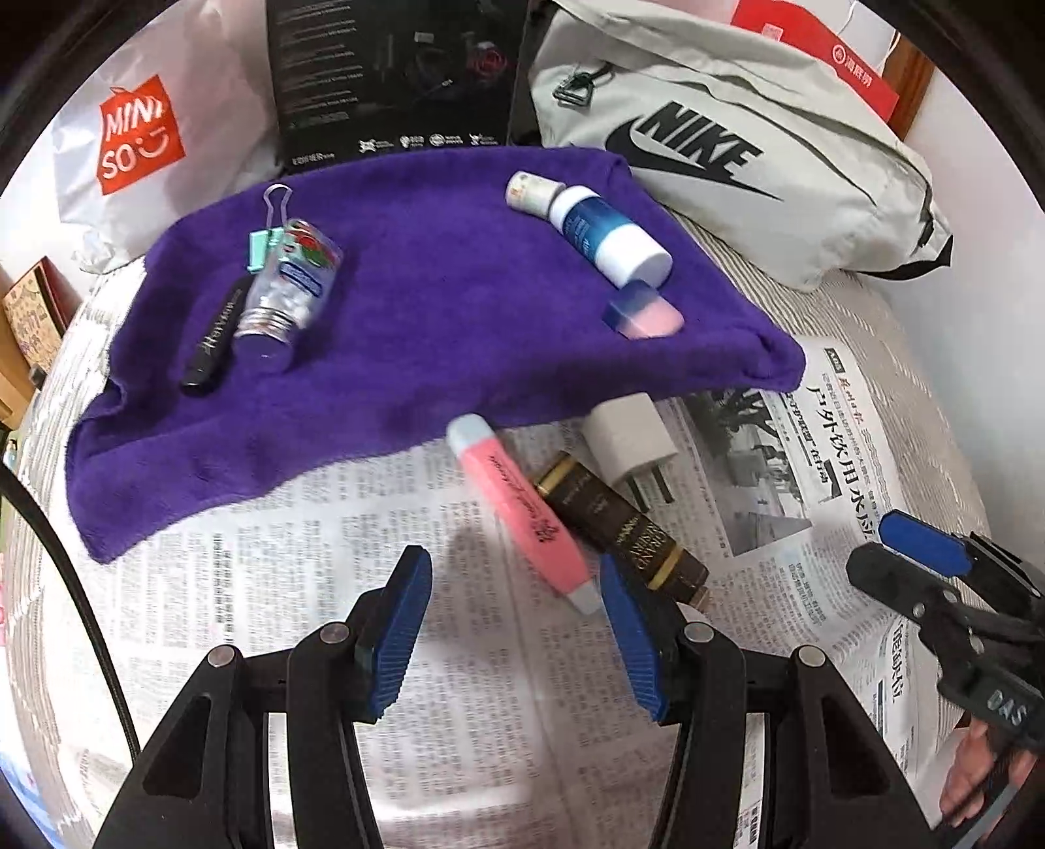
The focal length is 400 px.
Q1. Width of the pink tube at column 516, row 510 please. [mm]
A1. 17

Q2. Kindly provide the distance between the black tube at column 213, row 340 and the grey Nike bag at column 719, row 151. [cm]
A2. 35.6

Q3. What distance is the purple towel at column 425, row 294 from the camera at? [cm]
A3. 19.5

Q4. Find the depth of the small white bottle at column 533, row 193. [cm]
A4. 22.0

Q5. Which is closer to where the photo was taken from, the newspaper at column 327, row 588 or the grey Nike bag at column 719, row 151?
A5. newspaper

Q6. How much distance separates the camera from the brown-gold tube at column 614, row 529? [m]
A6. 0.146

